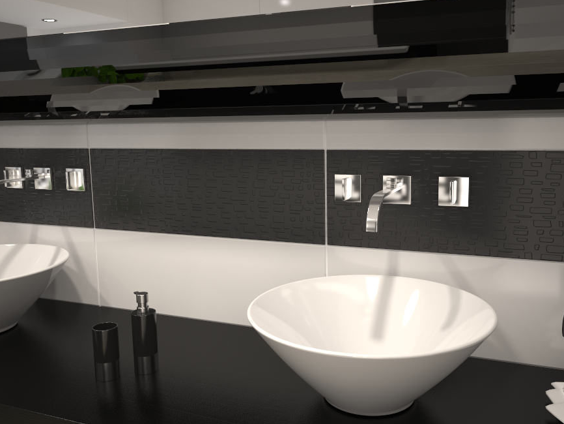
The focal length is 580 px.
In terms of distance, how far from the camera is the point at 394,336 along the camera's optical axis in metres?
1.48

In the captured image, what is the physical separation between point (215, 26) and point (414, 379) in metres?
0.95

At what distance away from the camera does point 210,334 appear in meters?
1.77

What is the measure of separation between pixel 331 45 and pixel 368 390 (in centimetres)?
76

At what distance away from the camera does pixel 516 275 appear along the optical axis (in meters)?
1.48

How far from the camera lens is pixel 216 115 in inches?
63.9

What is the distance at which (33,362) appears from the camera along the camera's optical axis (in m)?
1.60

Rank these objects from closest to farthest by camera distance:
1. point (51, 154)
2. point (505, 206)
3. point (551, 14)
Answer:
point (551, 14)
point (505, 206)
point (51, 154)

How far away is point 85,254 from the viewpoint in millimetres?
2063

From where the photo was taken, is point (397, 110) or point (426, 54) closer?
point (426, 54)

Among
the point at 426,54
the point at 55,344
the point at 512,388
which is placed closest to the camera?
the point at 426,54

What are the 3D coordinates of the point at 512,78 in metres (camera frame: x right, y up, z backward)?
(0.49, 0.28, -1.22)

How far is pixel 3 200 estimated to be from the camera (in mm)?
2188

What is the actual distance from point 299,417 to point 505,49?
0.90 meters

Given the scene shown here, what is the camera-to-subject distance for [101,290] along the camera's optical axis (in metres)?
2.06

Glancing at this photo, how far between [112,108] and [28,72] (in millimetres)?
274

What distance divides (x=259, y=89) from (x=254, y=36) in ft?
0.43

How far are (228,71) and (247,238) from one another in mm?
543

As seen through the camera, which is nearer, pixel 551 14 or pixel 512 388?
pixel 551 14

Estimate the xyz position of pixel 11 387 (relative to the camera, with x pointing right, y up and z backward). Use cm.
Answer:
(-67, -43, -145)

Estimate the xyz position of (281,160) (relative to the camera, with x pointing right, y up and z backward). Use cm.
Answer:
(0, 15, -170)

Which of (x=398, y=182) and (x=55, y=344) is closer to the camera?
(x=398, y=182)

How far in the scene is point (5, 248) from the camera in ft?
6.89
